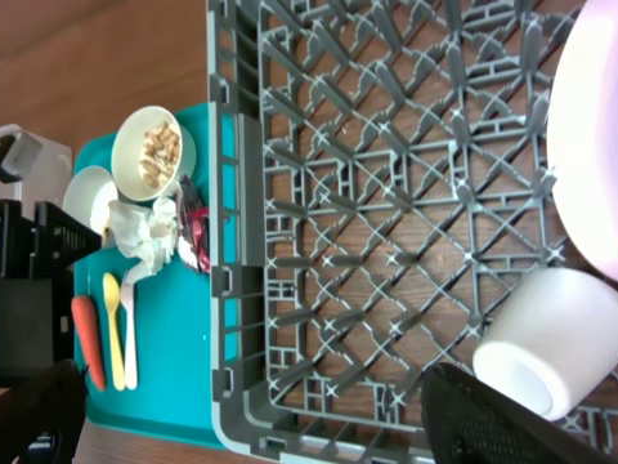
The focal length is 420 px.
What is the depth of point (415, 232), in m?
0.392
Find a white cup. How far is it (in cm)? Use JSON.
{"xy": [563, 333], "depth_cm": 24.9}
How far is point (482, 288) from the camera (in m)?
0.359
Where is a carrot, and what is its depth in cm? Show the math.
Position in the image: (80, 304)
Edges: (80, 295), (97, 388)
Apparent size = √((97 − 80)² + (388 − 295)²) = 95 px
Real size ≈ 13.3 cm
Distance from the camera = focal length × real size ÷ apparent size = 420 × 13.3 ÷ 95 = 58.8 cm
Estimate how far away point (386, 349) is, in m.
0.392
